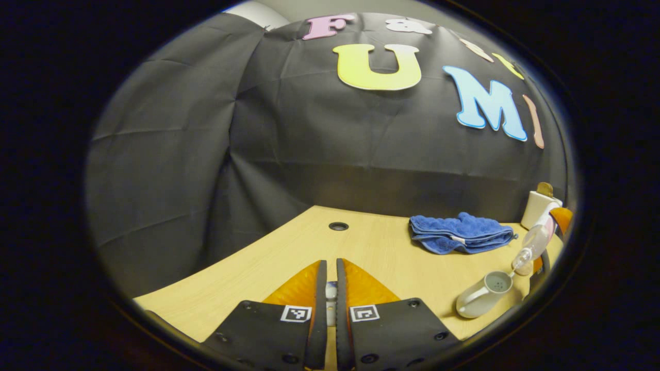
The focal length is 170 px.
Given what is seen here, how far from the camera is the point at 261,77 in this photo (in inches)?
20.70

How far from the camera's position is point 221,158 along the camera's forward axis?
576 mm

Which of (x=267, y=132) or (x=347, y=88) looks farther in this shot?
(x=267, y=132)

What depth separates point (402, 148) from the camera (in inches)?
18.79

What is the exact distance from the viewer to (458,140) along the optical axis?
1.312 ft

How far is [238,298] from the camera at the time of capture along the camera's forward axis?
15.3 centimetres

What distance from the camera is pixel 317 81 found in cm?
49.1

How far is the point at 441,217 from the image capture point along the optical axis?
479mm

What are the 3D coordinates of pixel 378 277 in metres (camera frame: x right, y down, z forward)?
(0.084, 0.177, 0.241)

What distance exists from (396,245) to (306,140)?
475mm

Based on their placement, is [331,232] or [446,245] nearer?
[446,245]

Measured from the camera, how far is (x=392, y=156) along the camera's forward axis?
1.619 feet

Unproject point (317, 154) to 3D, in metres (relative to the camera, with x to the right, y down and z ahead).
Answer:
(-0.046, -0.136, 0.566)

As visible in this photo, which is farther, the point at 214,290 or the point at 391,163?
the point at 391,163

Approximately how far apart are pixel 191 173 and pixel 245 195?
27.2cm

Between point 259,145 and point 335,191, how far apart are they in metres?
0.371

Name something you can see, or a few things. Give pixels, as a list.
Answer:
- blue towel [459,233]

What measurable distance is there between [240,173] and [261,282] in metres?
0.568
